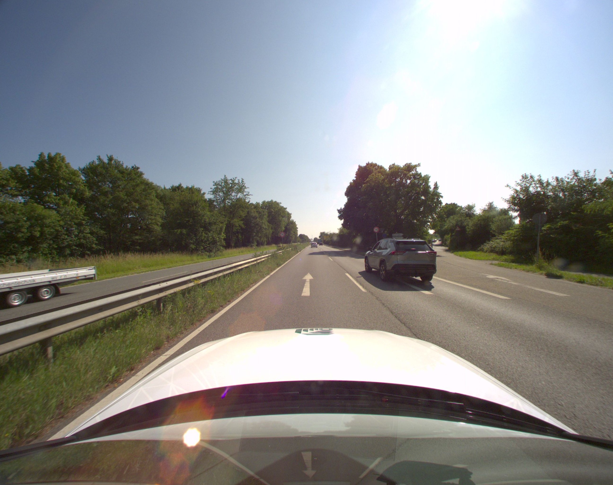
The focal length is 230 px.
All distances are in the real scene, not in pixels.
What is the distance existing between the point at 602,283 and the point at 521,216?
12016 mm

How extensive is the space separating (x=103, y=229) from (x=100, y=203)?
12.4ft

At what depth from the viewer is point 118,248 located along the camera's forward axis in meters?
29.8

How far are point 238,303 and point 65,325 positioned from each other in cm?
336

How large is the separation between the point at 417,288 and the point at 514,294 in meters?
2.56

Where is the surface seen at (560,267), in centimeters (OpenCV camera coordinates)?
(1490, 157, 1367)

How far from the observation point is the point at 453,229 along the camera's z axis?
45873mm

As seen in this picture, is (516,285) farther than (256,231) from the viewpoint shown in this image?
No

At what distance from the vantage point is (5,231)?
19.1m

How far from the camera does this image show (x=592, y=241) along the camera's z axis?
13.4 meters

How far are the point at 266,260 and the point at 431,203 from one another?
81.0 ft

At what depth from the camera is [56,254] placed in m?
21.5

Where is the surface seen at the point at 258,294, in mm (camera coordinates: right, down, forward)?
(-1622, 1606, 7071)

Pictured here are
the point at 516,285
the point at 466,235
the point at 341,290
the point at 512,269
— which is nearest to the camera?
the point at 341,290

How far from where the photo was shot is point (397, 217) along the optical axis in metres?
34.3

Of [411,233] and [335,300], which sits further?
[411,233]

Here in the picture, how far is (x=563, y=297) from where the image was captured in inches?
249

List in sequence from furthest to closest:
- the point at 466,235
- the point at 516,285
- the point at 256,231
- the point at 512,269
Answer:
the point at 256,231 > the point at 466,235 > the point at 512,269 > the point at 516,285

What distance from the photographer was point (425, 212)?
33.0 m

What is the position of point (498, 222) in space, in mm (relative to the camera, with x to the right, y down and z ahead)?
(22949, -2247, 28036)

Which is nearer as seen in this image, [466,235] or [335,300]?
[335,300]

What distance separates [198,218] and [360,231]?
25352 millimetres

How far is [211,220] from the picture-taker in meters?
31.5
